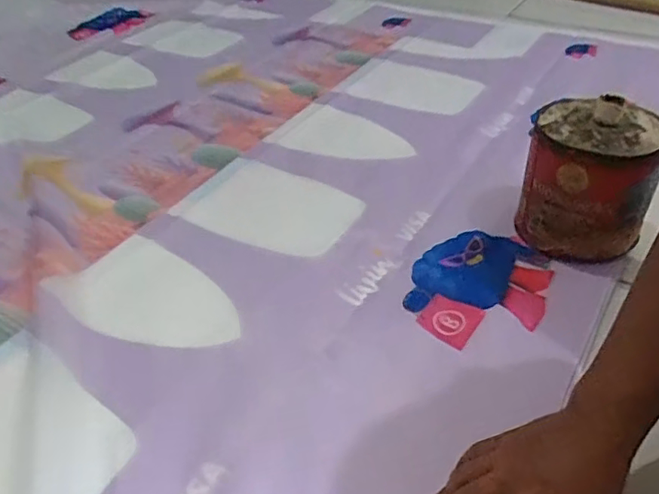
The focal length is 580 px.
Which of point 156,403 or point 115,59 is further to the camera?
point 115,59

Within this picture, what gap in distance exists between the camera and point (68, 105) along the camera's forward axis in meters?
1.086

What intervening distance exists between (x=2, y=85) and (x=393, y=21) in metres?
0.840

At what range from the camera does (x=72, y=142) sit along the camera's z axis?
0.975m

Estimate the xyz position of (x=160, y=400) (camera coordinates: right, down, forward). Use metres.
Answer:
(-0.165, 0.150, 0.569)

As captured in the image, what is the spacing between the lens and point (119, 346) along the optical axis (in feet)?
2.076

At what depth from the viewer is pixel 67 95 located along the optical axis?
3.562ft

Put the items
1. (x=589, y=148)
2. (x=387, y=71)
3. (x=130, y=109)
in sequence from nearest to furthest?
(x=589, y=148) → (x=130, y=109) → (x=387, y=71)

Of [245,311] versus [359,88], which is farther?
[359,88]

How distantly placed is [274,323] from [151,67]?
30.47 inches

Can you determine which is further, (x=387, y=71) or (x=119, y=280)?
(x=387, y=71)

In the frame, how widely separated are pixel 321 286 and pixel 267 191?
22.9 cm

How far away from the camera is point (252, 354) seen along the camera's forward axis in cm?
61.9

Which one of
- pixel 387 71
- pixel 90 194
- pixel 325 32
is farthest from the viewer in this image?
pixel 325 32

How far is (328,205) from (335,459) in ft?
1.376

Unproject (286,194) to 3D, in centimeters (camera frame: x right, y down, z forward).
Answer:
(-6.3, -7.8, 86.1)

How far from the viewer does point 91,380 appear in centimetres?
59.0

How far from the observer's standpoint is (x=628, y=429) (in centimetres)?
41.6

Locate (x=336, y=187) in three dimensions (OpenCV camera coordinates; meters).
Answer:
(0.011, -0.089, 0.873)

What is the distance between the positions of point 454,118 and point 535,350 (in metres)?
0.511

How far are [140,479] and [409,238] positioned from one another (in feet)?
1.398

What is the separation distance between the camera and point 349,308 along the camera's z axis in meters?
0.671

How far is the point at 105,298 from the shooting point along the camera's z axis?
68.5 cm
